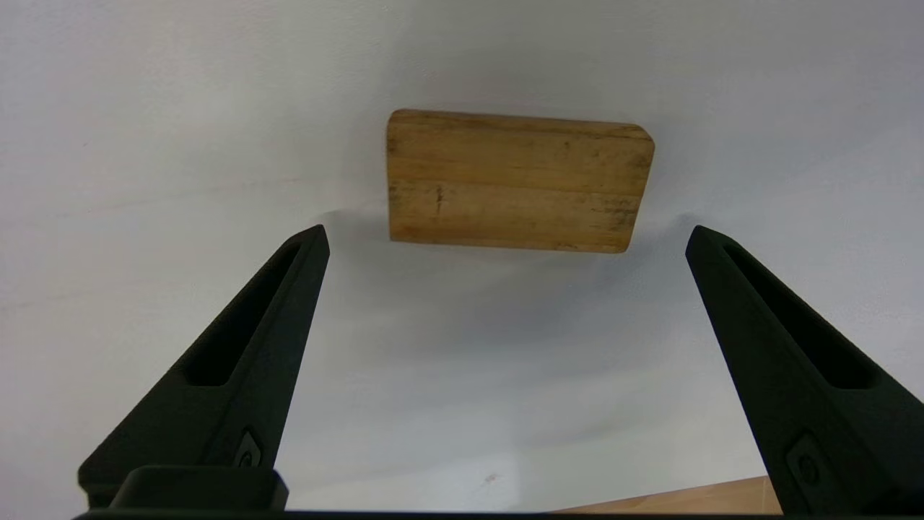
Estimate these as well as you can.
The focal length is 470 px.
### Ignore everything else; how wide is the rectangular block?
Somewhere near 3.3 centimeters.

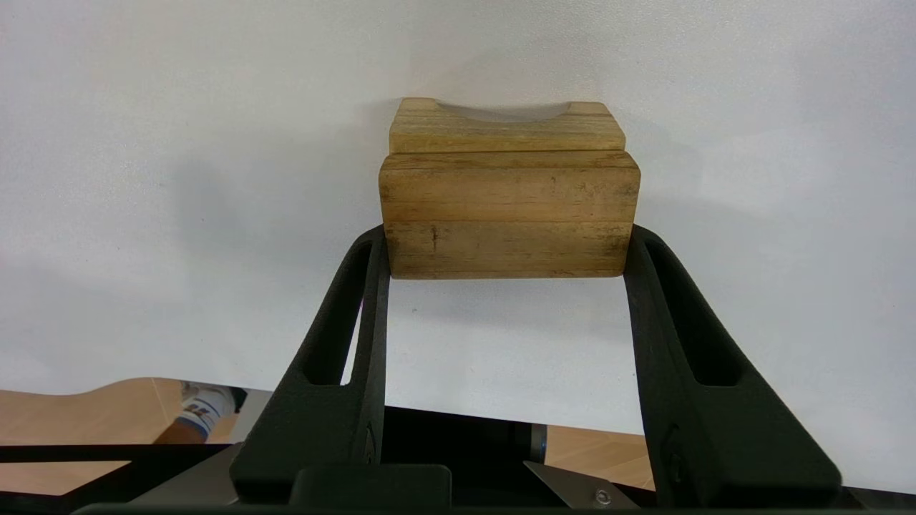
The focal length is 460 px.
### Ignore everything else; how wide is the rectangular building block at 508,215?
Somewhere near 3.5 centimeters.

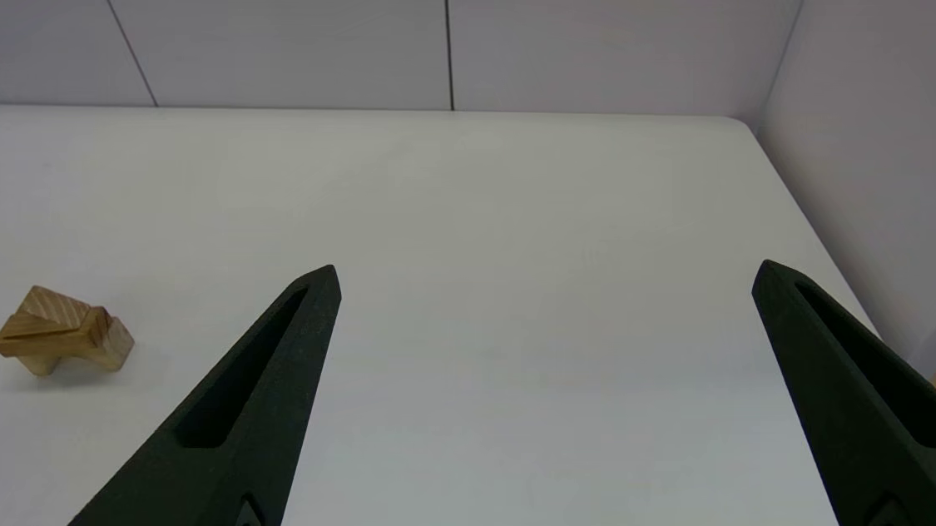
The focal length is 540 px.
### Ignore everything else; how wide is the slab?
Somewhere near 8.0 centimeters.

